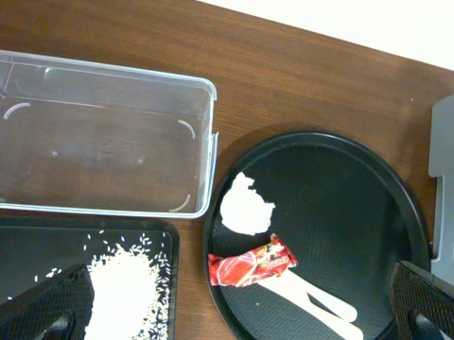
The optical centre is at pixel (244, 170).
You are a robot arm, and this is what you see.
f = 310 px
> Hey, could you tell me where the rice sits relative to the gripper camera? Give me x, y, z in metres, with the axes defined as x right, y down, z forward.
(-0.161, 0.156, 0.405)
> Report the vector from the camera to the tissue as three numbers in metres, with axes x right, y down, z forward.
(-0.002, 0.049, 0.472)
